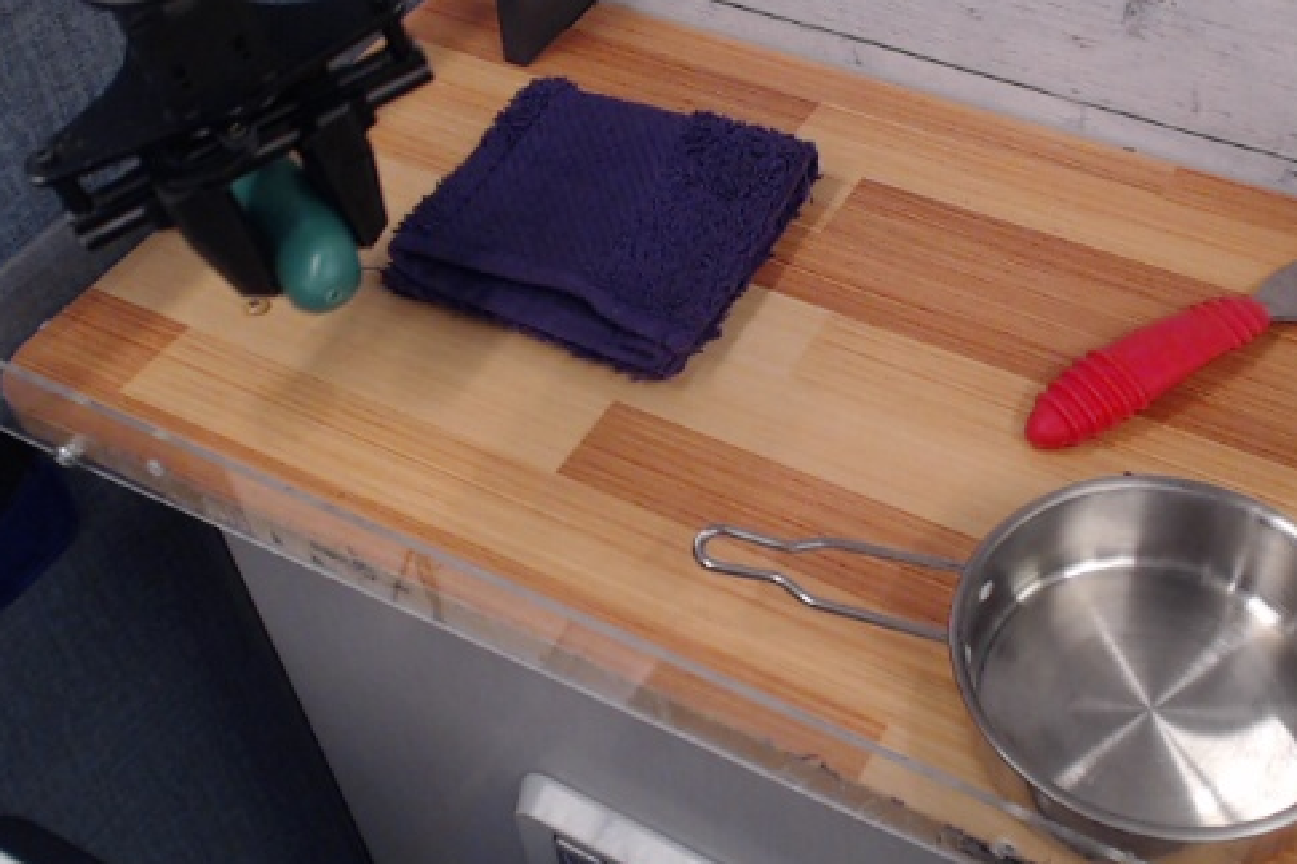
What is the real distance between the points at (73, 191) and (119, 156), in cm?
1.7
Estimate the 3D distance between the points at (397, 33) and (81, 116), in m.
0.082
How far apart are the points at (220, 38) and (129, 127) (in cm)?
3.6
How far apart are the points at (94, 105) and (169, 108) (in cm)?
2.1
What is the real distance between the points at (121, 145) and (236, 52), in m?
0.038
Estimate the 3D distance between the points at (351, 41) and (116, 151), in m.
0.064
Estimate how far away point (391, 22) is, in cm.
43.4
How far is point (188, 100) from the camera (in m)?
0.404
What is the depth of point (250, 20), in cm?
39.9
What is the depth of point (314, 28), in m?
0.426
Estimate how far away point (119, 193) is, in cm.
42.2
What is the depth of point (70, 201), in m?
0.414
